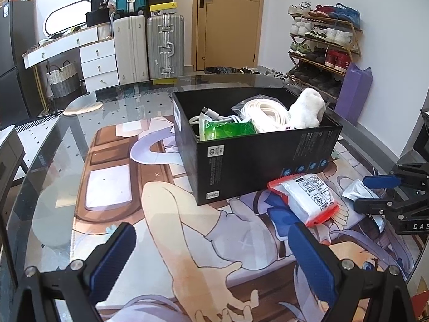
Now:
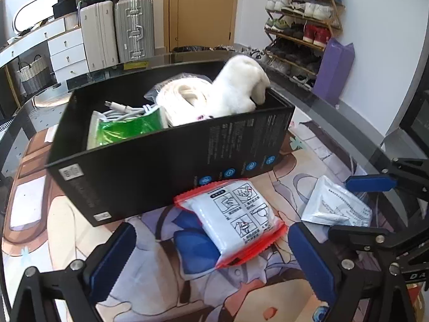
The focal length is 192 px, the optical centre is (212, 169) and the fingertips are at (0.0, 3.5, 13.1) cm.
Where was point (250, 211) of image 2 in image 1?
[320, 191]
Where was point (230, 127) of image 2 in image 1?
[310, 135]
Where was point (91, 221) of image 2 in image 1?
[198, 200]
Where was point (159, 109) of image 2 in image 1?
[251, 119]
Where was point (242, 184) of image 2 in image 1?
[312, 175]
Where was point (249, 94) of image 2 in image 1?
[316, 115]
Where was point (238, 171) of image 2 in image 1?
[305, 168]
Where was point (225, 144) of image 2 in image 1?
[305, 147]
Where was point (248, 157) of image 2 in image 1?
[313, 158]
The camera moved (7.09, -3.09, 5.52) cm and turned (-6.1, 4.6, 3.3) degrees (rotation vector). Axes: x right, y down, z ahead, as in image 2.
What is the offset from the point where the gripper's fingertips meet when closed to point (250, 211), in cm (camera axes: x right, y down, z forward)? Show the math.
Same point in image 1: (320, 191)
Lens distortion: too large to triangulate
Depth ≈ 12.9 cm
Right of the camera = (x - centre x) · depth / focal length = (250 - 212) · 12.9 / 192 = 2.6 cm
Down from the camera = (y - centre y) · depth / focal length = (211 - 169) · 12.9 / 192 = 2.8 cm
From the fingertips = (right, down, depth) - fingertips = (2.6, 2.8, 12.9) - (0.0, 3.5, 13.1) = (2.6, -0.7, -0.2) cm
Would the fingertips close on that exact spot? maybe
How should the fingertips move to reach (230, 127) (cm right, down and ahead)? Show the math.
Same point in image 1: (310, 135)
Lens distortion: too large to triangulate
Depth ≈ 12.0 cm
Right of the camera = (x - centre x) · depth / focal length = (230 - 212) · 12.0 / 192 = 1.1 cm
Down from the camera = (y - centre y) · depth / focal length = (127 - 169) · 12.0 / 192 = -2.6 cm
From the fingertips = (right, down, depth) - fingertips = (1.1, -2.6, 12.0) - (0.0, 3.5, 13.1) = (1.1, -6.1, -1.1) cm
Would the fingertips close on that exact spot? no
